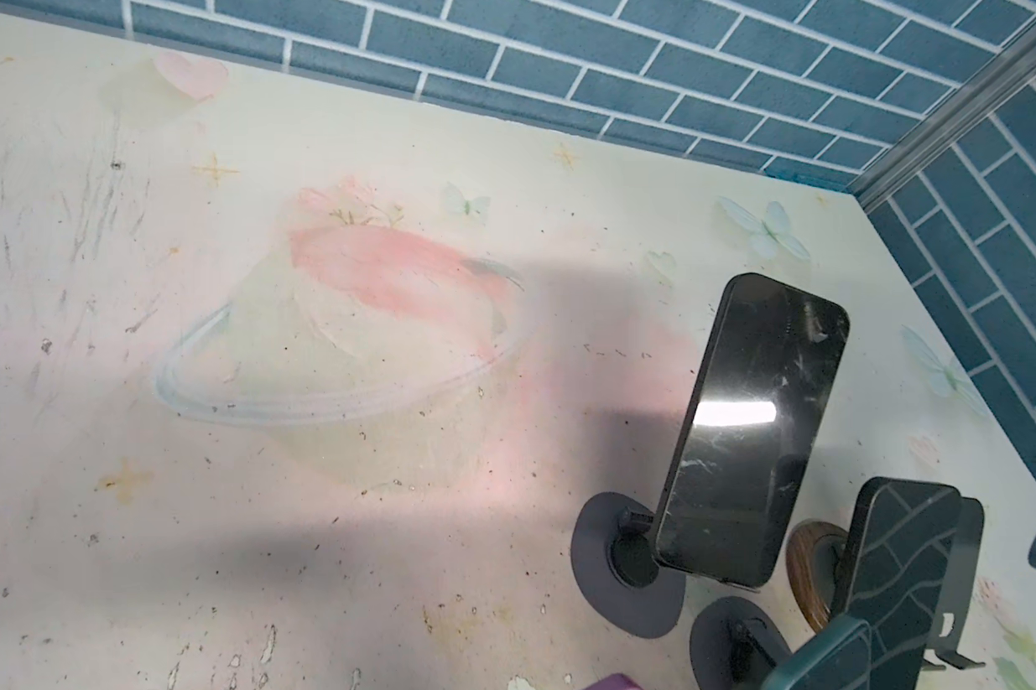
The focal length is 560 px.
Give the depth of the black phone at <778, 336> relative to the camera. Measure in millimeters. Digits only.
291
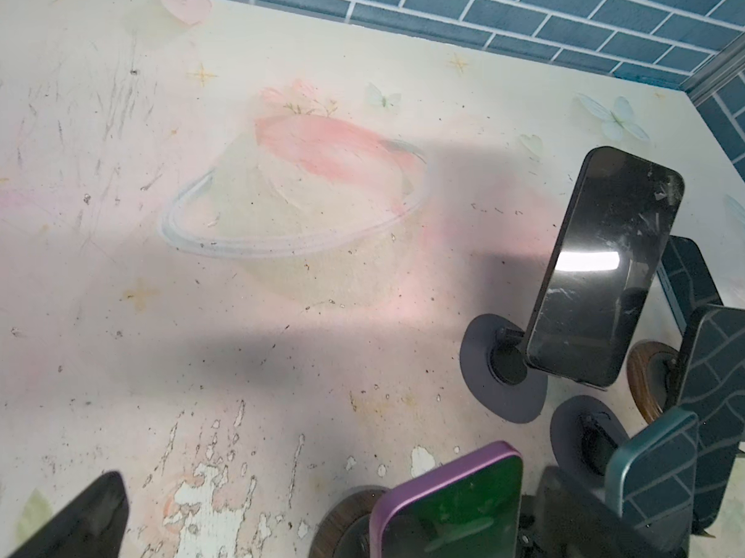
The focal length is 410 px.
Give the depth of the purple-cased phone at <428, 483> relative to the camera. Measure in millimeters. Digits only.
158
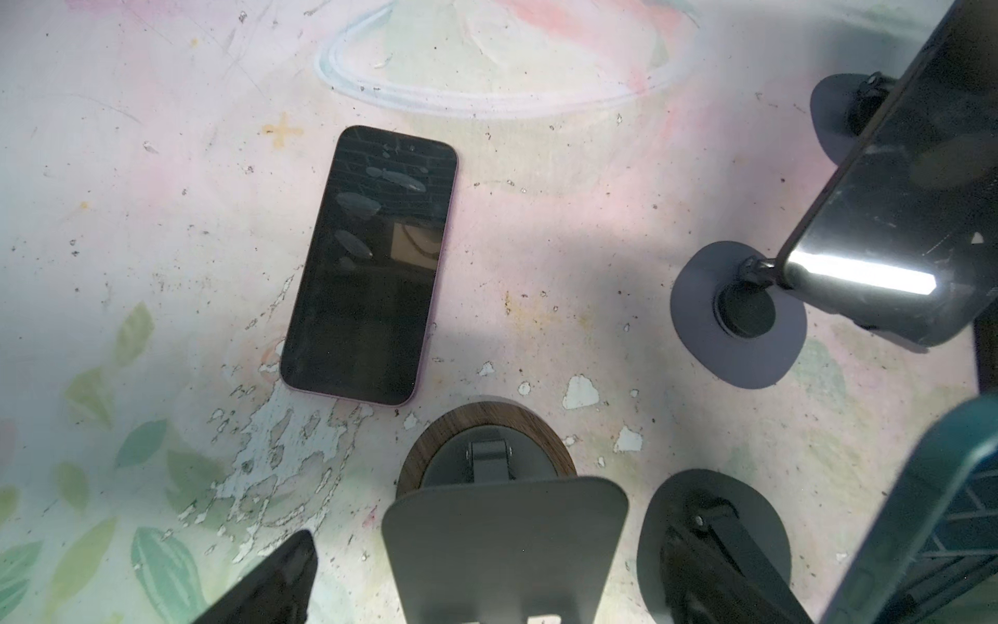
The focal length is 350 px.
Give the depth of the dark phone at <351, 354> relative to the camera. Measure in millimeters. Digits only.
186
